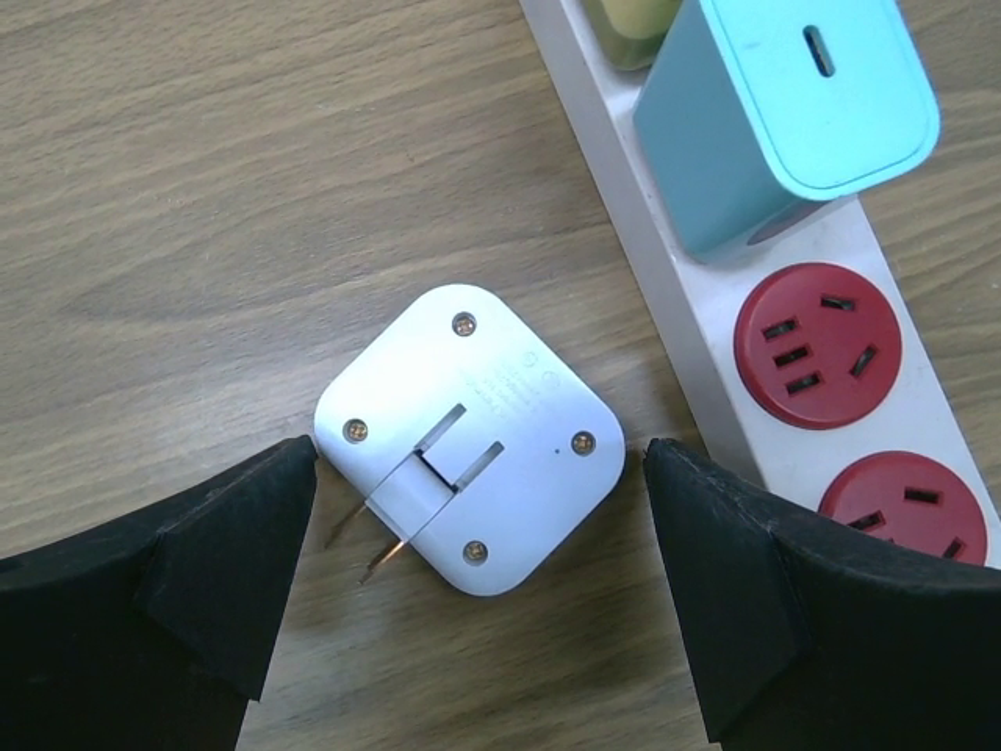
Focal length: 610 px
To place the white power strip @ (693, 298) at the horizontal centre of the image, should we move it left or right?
left
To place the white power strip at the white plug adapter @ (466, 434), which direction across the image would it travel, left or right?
left
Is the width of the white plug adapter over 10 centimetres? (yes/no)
No
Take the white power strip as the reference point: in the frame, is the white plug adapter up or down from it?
down
